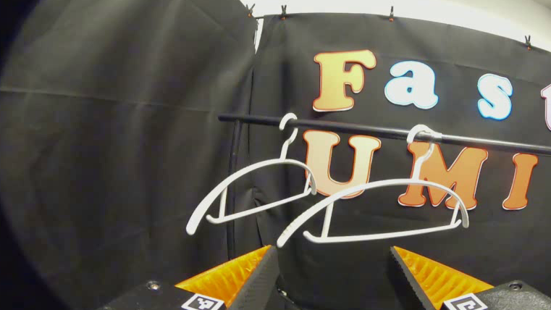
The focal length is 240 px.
* **camera depth of point 320,77:** 91.1 centimetres
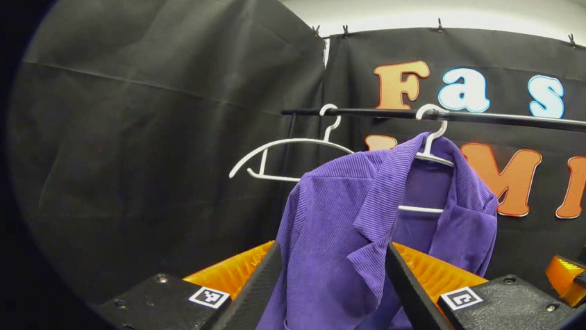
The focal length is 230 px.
* **camera depth of point 339,271:** 30.1 centimetres
